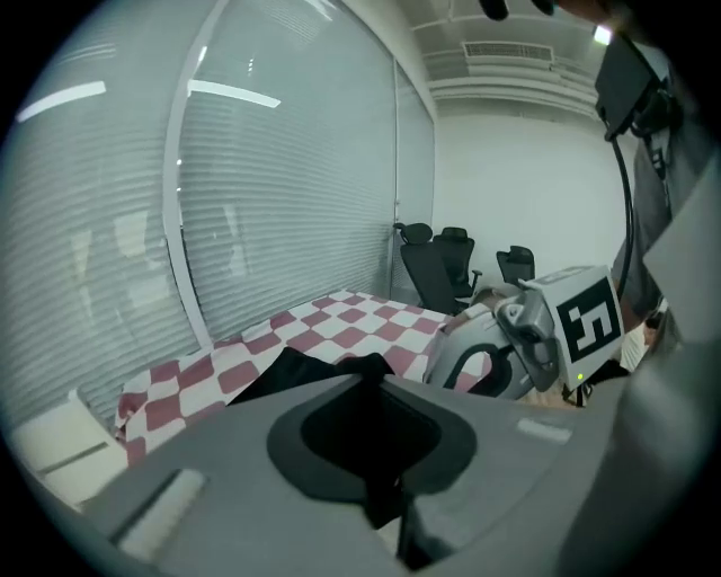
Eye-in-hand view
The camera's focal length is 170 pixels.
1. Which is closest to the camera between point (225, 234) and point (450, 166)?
point (225, 234)
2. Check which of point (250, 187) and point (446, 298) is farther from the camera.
point (446, 298)
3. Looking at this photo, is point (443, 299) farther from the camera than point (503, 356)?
yes
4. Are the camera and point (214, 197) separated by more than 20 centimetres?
yes
